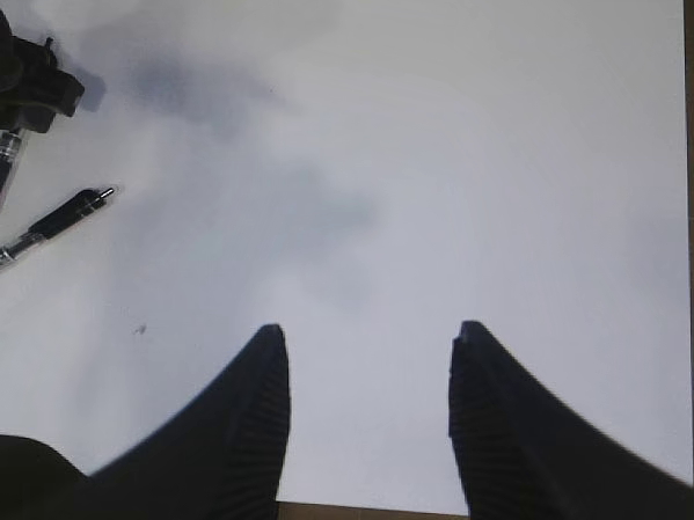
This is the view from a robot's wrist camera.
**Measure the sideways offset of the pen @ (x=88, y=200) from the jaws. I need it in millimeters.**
Probably 181 mm to the left.

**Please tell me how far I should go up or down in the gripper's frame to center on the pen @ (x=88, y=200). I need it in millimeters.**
It's 73 mm down in the gripper's frame.

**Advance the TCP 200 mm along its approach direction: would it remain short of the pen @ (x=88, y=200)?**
Yes.

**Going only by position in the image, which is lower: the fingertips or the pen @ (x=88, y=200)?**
In the image, the fingertips appear lower than the pen @ (x=88, y=200).

